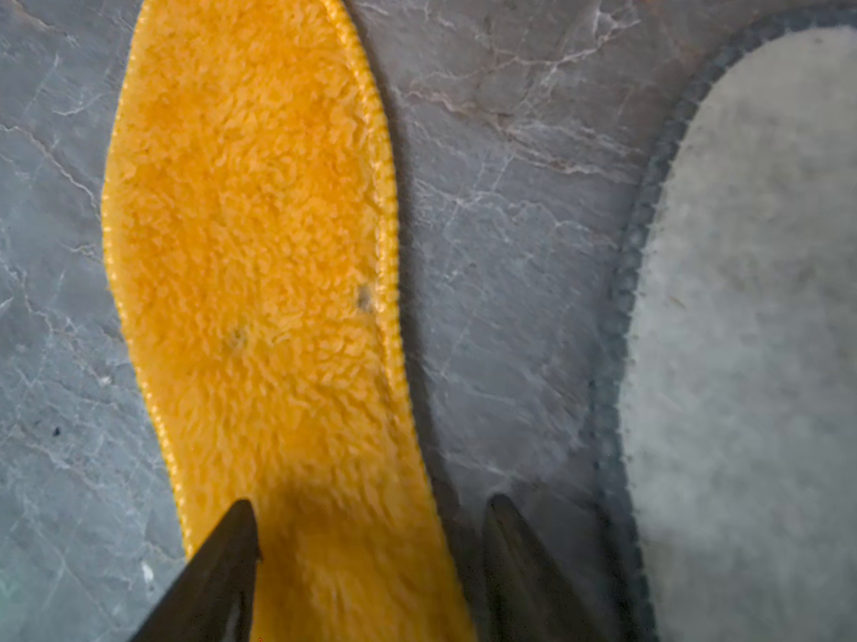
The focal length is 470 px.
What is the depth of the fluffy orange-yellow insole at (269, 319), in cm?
11.7
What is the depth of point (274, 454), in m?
0.10
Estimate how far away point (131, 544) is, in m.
0.12
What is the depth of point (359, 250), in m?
0.11
